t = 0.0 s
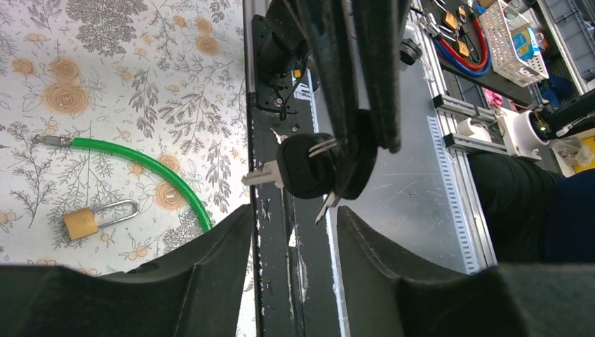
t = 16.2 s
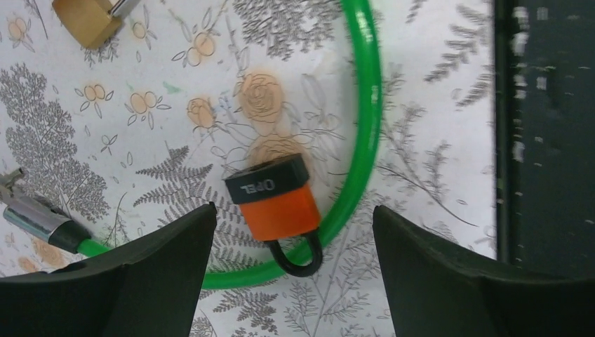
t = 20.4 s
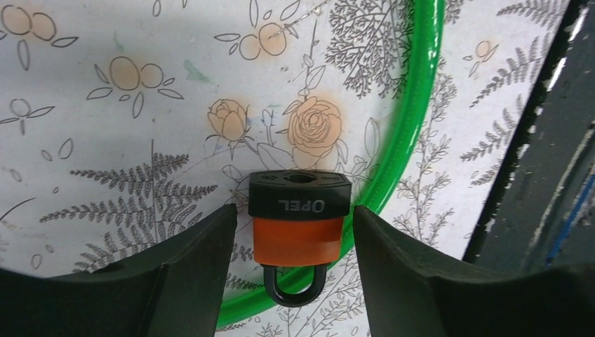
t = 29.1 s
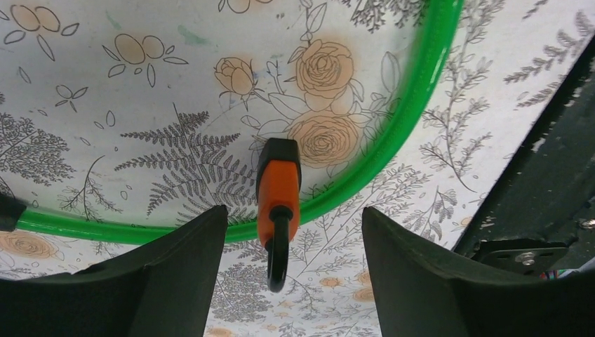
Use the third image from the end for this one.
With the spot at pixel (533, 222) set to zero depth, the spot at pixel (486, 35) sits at -2cm.
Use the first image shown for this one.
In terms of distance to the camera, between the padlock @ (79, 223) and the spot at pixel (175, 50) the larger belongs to the spot at pixel (175, 50).
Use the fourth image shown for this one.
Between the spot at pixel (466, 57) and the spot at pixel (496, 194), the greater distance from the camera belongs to the spot at pixel (496, 194).
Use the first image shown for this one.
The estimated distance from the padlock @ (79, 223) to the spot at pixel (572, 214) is 109cm.
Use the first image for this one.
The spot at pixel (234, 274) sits 11cm from the camera.
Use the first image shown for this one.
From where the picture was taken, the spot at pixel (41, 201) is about 32cm away.
